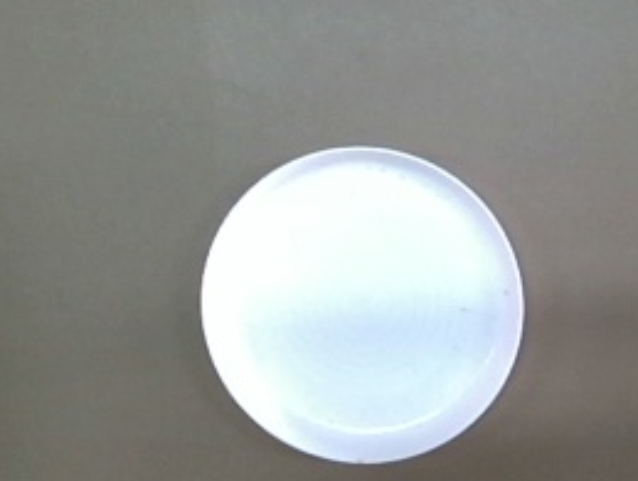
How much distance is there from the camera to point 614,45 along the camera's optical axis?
0.53m

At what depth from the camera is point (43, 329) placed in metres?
0.60

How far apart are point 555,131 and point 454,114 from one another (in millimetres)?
59

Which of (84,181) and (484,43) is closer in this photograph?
(484,43)

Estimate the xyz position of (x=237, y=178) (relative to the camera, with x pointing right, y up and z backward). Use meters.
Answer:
(-0.045, 0.034, -0.573)

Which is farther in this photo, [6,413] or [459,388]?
[6,413]

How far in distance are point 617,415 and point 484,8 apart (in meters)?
0.25

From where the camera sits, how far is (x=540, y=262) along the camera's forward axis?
0.55 meters

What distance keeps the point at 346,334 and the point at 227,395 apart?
0.08m

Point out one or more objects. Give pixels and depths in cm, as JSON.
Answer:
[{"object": "white plate", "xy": [360, 304], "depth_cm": 56.8}]

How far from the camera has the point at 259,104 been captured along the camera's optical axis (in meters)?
0.57

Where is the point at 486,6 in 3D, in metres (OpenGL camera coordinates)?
(0.095, 0.130, -0.541)

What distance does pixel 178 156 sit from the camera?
577 millimetres

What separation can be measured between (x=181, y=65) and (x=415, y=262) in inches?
6.80

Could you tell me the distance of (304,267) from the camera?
1.874 feet

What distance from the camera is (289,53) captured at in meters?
0.56

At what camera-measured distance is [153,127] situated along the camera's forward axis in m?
0.58

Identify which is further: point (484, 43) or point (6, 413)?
point (6, 413)
